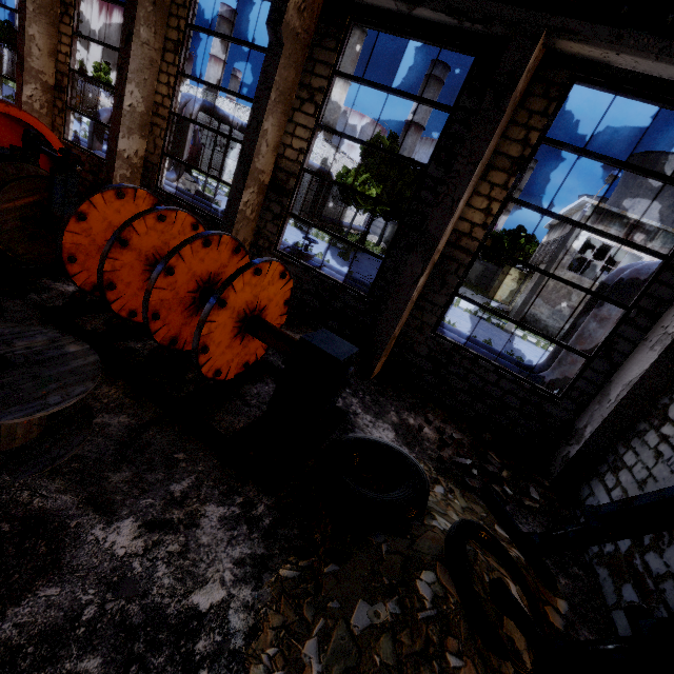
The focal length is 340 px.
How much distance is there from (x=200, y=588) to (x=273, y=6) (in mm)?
9281

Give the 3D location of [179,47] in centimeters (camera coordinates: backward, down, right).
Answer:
(-873, -749, -408)

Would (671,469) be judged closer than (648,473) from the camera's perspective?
Yes

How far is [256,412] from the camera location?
5.15m

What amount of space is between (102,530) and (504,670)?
3.48 m

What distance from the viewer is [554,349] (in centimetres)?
1041

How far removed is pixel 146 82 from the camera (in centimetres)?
903

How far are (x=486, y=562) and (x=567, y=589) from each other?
2065 millimetres

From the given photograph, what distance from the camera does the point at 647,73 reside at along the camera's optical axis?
498 cm

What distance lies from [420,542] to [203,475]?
2.44m

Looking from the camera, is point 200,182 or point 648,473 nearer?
point 648,473

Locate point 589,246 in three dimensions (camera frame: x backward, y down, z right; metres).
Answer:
(-38.81, -10.37, 29.05)

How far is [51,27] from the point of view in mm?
10195

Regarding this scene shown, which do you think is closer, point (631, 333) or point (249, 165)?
point (631, 333)

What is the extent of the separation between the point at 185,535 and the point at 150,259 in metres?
3.83

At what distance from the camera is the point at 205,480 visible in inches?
148

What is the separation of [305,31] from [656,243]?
27086 millimetres

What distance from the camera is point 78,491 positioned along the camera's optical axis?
3082mm

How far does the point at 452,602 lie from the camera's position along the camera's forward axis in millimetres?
2891

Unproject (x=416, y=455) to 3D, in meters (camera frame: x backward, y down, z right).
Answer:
(-5.89, 2.07, 1.39)

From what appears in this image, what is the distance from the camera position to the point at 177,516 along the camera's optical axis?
3.25 meters

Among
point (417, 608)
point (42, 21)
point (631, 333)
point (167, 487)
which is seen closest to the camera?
point (417, 608)

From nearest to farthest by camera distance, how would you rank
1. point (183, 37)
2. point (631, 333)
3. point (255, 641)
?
point (255, 641) → point (631, 333) → point (183, 37)
